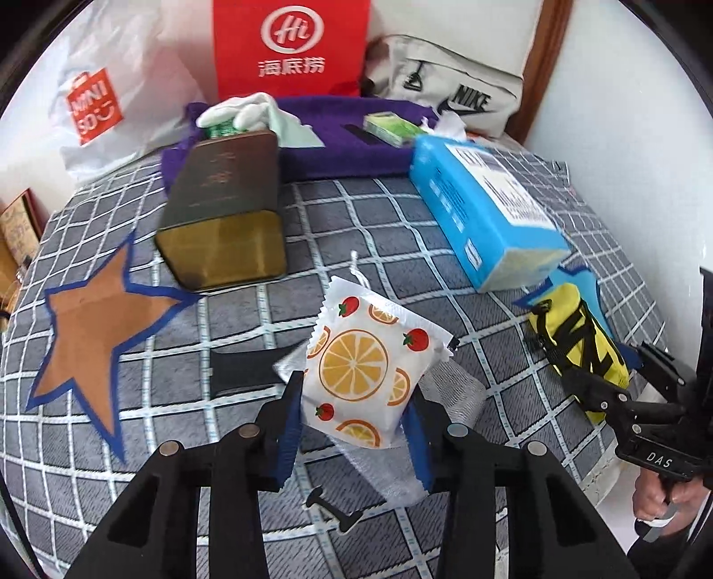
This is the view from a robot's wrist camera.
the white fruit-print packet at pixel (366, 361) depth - 4 inches
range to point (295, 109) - 13 inches
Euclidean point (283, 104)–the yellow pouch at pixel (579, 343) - 18 inches
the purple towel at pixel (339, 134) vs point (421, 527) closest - point (421, 527)
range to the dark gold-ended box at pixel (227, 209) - 5 inches
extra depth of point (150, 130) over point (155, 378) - 4 inches
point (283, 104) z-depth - 12 inches
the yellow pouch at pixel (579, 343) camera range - 6 inches
